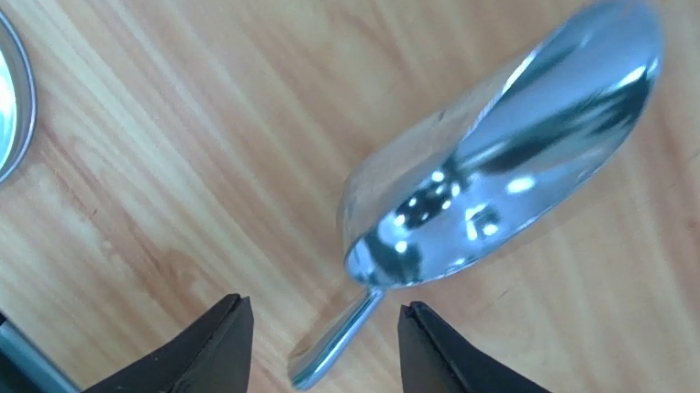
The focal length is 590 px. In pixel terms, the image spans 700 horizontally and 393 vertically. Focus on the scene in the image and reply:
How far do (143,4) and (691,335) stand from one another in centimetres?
25.7

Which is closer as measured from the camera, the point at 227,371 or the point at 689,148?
the point at 227,371

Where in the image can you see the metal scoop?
(505, 147)

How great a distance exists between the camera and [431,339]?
107 mm

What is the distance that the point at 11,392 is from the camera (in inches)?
9.53

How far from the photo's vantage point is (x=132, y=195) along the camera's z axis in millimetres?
221

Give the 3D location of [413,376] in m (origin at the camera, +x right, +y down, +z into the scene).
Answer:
(0.013, 0.036, 0.116)

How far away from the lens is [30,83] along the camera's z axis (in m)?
0.202

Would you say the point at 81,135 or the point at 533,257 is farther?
the point at 533,257

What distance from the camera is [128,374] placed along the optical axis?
91 mm

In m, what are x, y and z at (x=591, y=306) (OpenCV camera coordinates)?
(0.102, 0.047, 0.250)

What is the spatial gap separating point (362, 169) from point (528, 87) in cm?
6.4

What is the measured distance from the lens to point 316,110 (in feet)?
0.700

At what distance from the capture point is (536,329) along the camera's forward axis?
25.3cm

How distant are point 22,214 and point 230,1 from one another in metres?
0.114

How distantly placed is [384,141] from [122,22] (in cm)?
9.8

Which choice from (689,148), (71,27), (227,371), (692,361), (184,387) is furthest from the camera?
(692,361)

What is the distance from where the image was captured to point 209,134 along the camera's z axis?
214 millimetres
